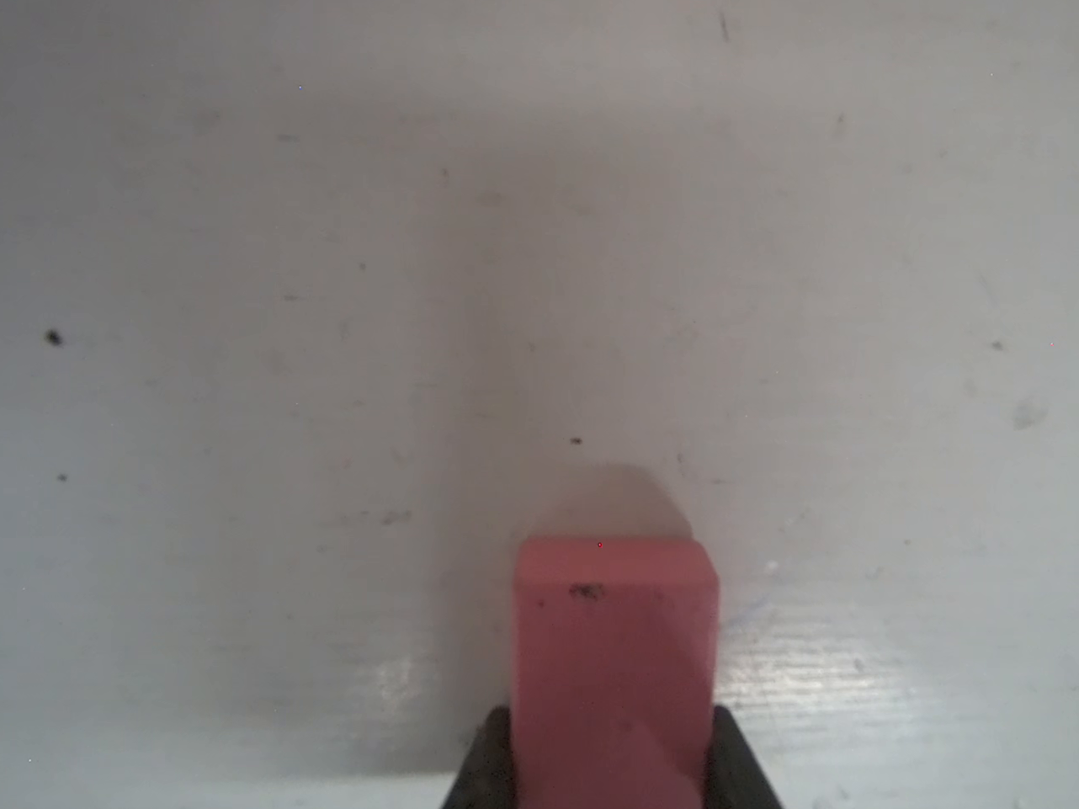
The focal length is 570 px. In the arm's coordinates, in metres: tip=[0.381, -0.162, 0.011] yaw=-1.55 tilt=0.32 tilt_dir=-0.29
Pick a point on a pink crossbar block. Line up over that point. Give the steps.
Pink crossbar block: pixel (618, 600)
Going straight down, the gripper lands at: (606, 733)
Error right in the picture ≈ 0.001 m
Error up in the picture ≈ 0.030 m
Picture right, in the arm's axes = (cos(yaw), sin(yaw)) = (cos(-1.55), sin(-1.55)) = (0.021, -1.000)
Picture up, in the arm's axes = (-sin(yaw), cos(yaw)) = (1.000, 0.021)
Move = error right · picture right + error up · picture up = 0.001 · (0.021, -1.000) + 0.030 · (1.000, 0.021) = (0.030, 0.000) m
Target = tip + move = (0.381, -0.162) + (0.030, 0.000) = (0.411, -0.162) m
Distance to move = √(0.030² + 0.000²) = 0.030 m
Lined up before the move (within 0.02 m)? 0.030 ≥ 0.02, so no
